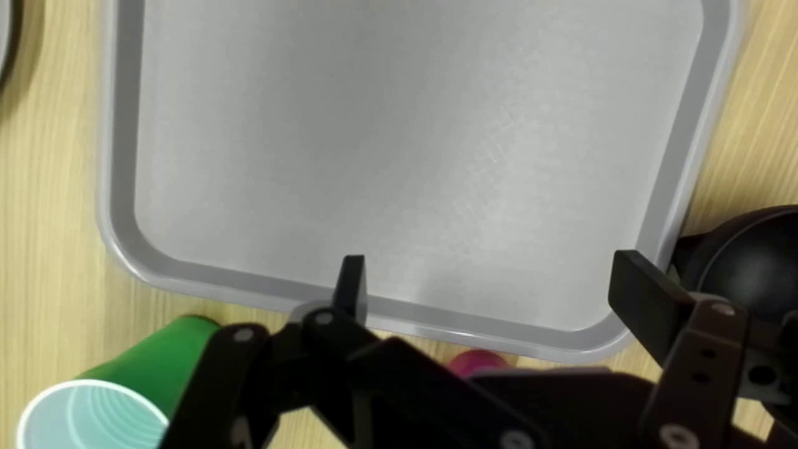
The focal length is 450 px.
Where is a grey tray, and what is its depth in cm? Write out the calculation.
Pixel: (374, 125)
Endpoints: (101, 181), (694, 181)
Span in pixels = 694 - 101 = 593 px
Real span: about 41.6 cm
Distance from the camera = focal length * real span / span in pixels = 450 * 41.6 / 593 = 31.6 cm
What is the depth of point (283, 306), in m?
0.343
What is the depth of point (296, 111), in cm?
32.5
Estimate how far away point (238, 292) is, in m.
0.342
